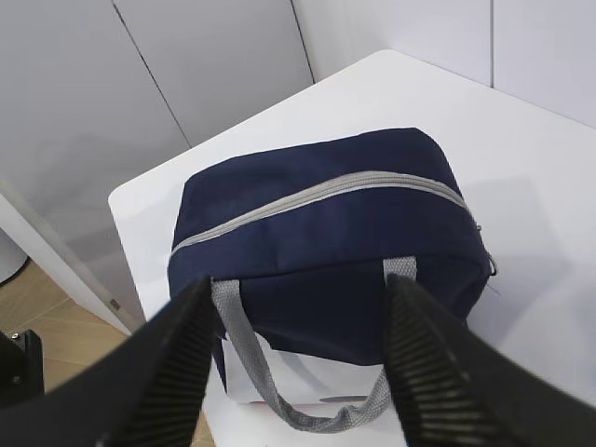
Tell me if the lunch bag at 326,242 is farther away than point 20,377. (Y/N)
N
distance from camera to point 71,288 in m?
1.517 m
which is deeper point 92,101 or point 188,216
point 92,101
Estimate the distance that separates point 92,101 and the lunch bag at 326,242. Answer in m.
0.970 m
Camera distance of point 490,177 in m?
0.575 m
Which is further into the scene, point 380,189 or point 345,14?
point 345,14
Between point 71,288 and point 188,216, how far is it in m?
1.357 m
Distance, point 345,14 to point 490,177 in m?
0.604 m
